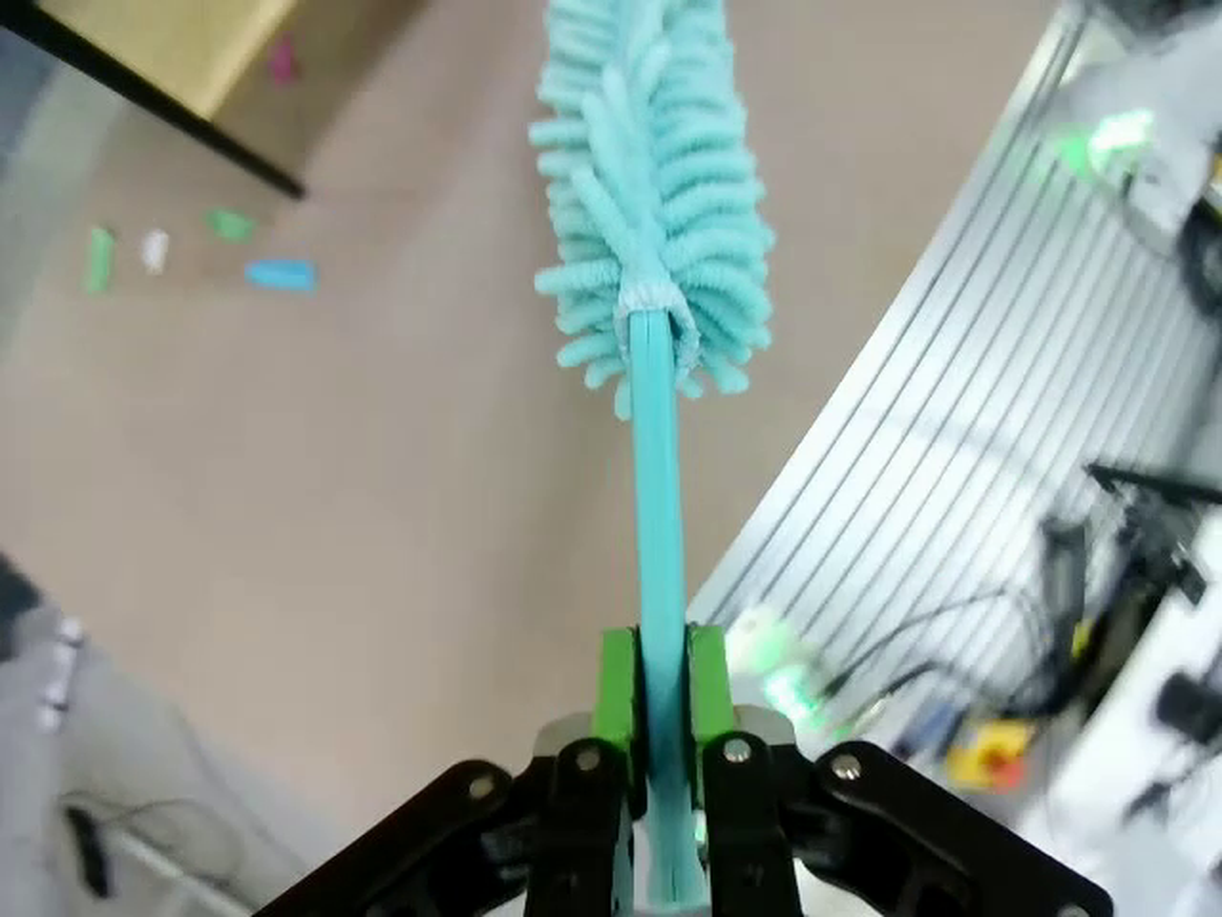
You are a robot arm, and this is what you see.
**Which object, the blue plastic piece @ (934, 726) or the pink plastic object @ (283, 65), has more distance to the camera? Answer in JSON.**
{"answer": "blue plastic piece"}

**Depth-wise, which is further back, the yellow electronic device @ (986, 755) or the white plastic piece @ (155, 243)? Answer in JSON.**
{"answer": "yellow electronic device"}

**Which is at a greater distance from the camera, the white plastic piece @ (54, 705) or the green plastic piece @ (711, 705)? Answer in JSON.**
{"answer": "white plastic piece"}

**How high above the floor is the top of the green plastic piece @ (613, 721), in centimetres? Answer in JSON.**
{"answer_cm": 36.8}

